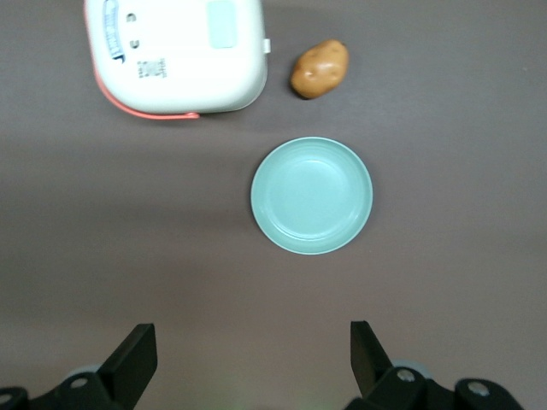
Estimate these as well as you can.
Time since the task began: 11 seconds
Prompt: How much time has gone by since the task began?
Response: 11 seconds

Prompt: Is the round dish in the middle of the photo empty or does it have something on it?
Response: It is empty

Prompt: Estimate depth: pixel (251, 166). I need it in centimetres. Roughly is fine.
Response: About 55 centimeters.

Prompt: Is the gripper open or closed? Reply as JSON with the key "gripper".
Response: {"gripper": "open"}

Prompt: I wonder if pixel (42, 108) is further away from the camera than the cooker at (175, 56).
Response: Yes.

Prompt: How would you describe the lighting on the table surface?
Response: The lighting is soft and fairly dim, with faint shadows and a slightly brighter patch near the bottom.

Prompt: The cooker at (175, 56) and pixel (281, 327): distance? I need it in centimetres. Roughly is fine.
Response: About 49 centimeters.

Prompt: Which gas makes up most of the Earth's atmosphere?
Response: Nitrogen

